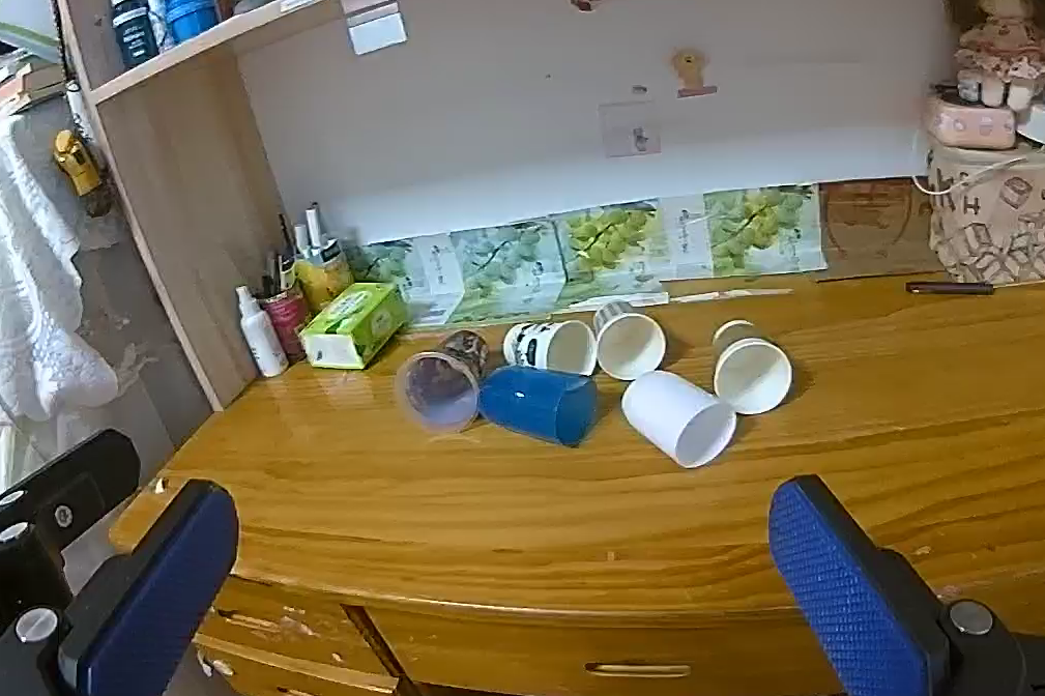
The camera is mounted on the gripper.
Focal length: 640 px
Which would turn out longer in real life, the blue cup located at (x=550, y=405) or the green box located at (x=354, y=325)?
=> the green box
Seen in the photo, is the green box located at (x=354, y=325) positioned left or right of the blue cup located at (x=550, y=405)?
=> left
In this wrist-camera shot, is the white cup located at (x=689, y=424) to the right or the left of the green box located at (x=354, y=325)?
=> right
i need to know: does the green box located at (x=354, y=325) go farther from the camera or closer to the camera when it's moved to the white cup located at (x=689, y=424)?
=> closer
